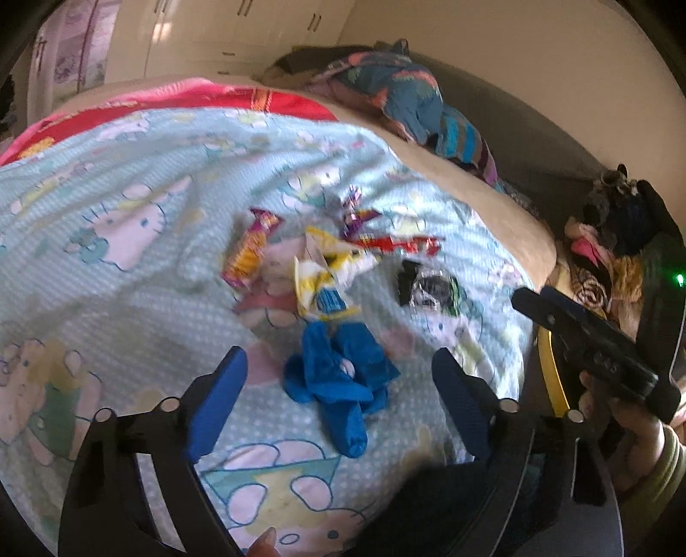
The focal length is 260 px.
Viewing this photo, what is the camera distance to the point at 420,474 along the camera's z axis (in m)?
0.132

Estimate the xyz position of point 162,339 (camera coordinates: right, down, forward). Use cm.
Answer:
(-10.8, 3.5, 12.9)

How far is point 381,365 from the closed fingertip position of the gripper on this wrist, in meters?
0.038

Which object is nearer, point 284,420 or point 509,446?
point 509,446

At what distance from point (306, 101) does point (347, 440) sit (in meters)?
0.724

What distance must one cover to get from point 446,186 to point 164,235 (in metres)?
0.695

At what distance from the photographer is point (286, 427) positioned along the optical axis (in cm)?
12.2

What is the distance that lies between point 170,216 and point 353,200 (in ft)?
0.645

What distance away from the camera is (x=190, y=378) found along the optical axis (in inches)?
4.76

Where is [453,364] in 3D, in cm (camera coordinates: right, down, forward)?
(4.3, 3.1, 9.0)

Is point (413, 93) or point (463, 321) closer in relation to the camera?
point (463, 321)

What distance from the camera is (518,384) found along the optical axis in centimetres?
23.1

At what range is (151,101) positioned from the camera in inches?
16.07

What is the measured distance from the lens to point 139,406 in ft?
0.320

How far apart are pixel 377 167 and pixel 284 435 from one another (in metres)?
0.436

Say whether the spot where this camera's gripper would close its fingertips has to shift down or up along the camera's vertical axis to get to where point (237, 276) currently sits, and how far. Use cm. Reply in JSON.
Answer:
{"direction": "up", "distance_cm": 3.9}

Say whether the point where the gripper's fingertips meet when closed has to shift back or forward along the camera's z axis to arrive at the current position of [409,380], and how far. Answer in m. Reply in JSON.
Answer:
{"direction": "forward", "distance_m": 0.042}

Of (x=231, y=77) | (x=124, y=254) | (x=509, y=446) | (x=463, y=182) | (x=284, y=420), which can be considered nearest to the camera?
(x=509, y=446)

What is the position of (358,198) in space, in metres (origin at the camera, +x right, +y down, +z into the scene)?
(0.021, -0.098, 0.297)

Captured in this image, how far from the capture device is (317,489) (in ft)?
0.345

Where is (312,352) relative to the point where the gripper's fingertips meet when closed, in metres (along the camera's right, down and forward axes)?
(-0.014, 0.001, 0.000)

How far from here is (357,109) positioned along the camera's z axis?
1139 mm

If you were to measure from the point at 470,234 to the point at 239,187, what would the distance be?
35.1cm

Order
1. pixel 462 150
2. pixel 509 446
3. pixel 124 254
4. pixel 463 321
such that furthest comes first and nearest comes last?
pixel 462 150, pixel 463 321, pixel 124 254, pixel 509 446

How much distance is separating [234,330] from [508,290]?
0.367 metres

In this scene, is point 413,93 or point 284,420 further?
point 413,93

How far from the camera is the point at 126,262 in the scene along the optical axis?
0.155m
